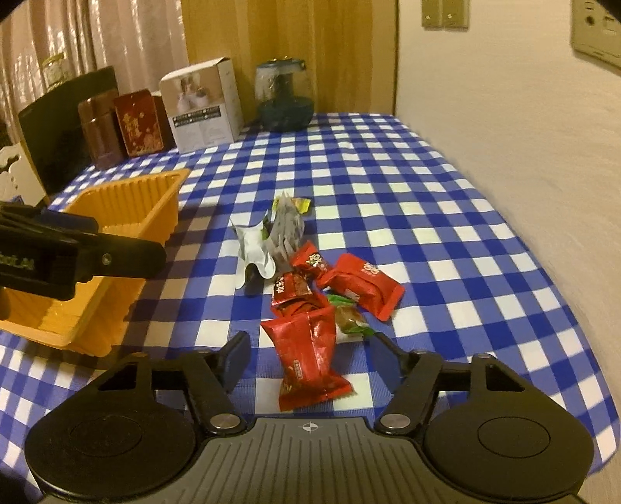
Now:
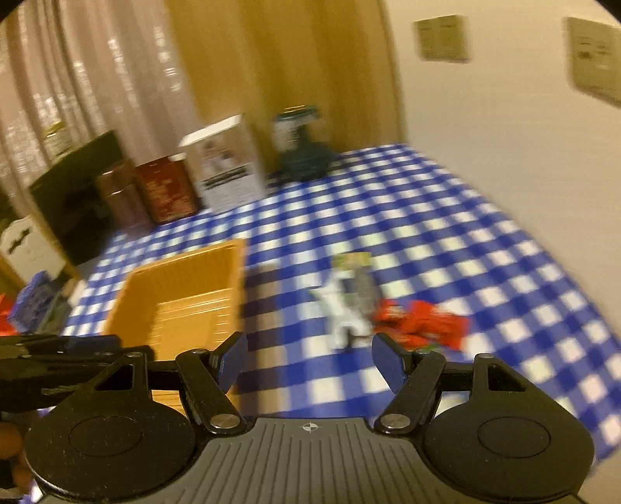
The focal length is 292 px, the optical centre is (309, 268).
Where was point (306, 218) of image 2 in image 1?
[264, 163]
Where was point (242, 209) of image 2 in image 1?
[207, 151]
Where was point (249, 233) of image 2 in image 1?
[206, 171]
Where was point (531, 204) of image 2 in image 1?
[511, 184]
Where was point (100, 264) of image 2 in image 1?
[66, 190]
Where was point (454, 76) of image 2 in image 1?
[451, 46]
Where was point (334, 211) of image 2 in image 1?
[295, 161]
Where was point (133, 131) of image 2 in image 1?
[134, 73]
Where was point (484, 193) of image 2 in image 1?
[464, 170]
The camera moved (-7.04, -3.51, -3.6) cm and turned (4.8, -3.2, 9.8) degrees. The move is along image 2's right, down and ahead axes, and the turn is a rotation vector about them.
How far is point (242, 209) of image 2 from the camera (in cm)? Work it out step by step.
Same point in image 1: (207, 151)
Lens distortion: too large to triangulate
Depth ≈ 62.2 cm
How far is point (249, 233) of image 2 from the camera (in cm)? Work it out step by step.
Same point in image 1: (206, 171)
Lens distortion: too large to triangulate
Depth ≈ 53.9 cm
